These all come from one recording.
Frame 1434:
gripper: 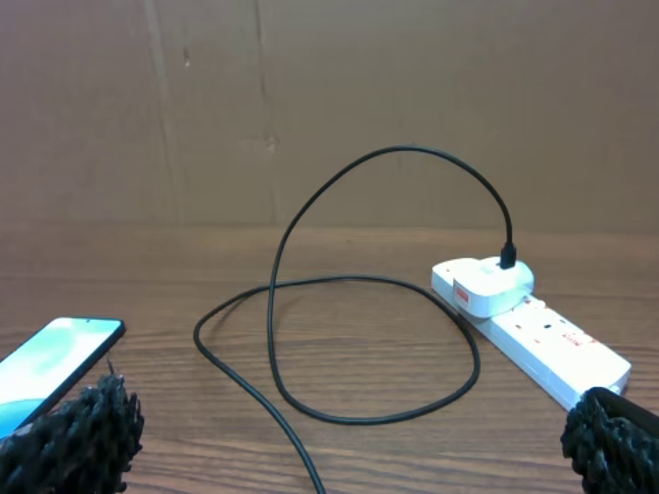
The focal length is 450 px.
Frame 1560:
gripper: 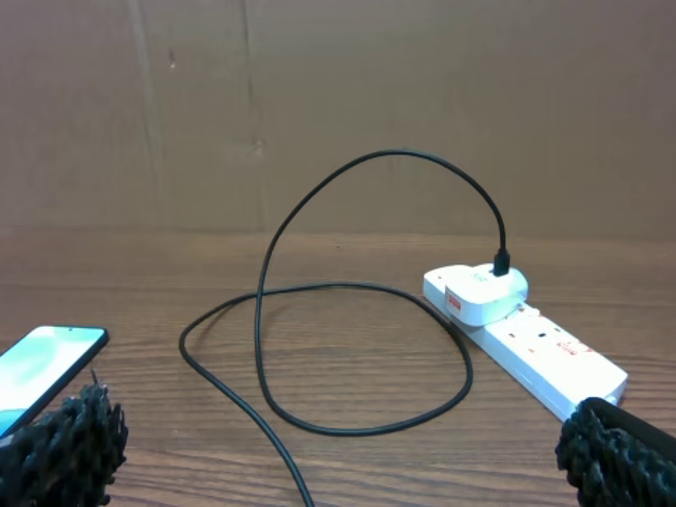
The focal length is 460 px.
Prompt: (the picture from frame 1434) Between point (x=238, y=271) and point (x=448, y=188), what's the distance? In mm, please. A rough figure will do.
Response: 296 mm.

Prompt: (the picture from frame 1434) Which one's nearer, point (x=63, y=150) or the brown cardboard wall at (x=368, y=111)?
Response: The brown cardboard wall at (x=368, y=111).

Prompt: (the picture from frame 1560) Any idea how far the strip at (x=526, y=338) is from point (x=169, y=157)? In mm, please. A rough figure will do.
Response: 502 mm.

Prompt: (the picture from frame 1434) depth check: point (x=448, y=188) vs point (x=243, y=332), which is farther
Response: Point (x=448, y=188).

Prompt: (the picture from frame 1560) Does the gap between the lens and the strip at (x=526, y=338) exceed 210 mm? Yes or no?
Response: Yes.

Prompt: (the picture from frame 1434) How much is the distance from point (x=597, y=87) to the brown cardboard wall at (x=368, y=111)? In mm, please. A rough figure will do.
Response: 281 mm.

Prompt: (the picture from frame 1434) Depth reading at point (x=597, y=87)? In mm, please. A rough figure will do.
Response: 512 mm.

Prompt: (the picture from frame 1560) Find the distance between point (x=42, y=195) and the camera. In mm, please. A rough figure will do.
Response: 674 mm.

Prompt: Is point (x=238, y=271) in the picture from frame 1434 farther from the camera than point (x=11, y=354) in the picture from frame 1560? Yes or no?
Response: Yes.

